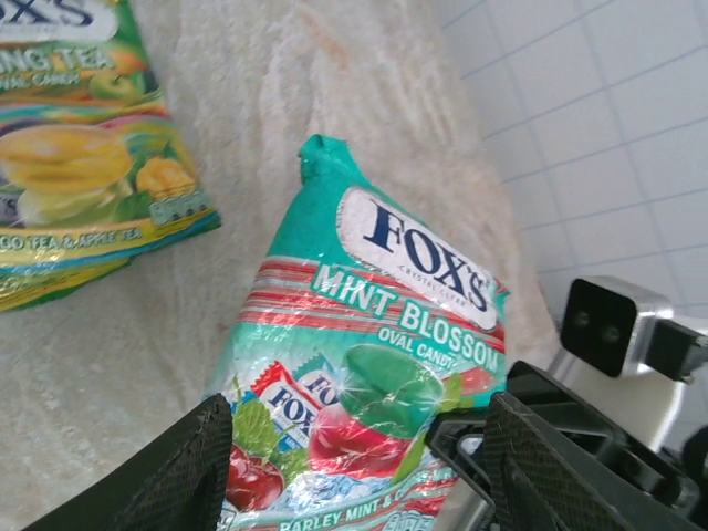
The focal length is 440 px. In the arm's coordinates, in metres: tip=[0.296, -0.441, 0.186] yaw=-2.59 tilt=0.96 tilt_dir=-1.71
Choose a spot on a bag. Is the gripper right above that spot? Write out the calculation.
Bag: at (367, 334)
Where the gripper would land: (234, 399)
Error right in the image ~ 0.044 m
Error up in the image ~ 0.021 m
Image right, in the arm's axes = (cos(yaw), sin(yaw)) = (cos(-2.59), sin(-2.59)) = (-0.852, -0.524)
Image up, in the arm's axes = (-sin(yaw), cos(yaw)) = (0.524, -0.852)
Move = error right * image right + error up * image up = 0.044 * (-0.852, -0.524) + 0.021 * (0.524, -0.852) = (-0.026, -0.041) m
Goal = tip + move = (0.296, -0.441) + (-0.026, -0.041) = (0.270, -0.482) m
Distance to move = sqrt((-0.026)**2 + (-0.041)**2) = 0.049 m
Lined up (within 0.02 m)? 0.049 >= 0.02, so no
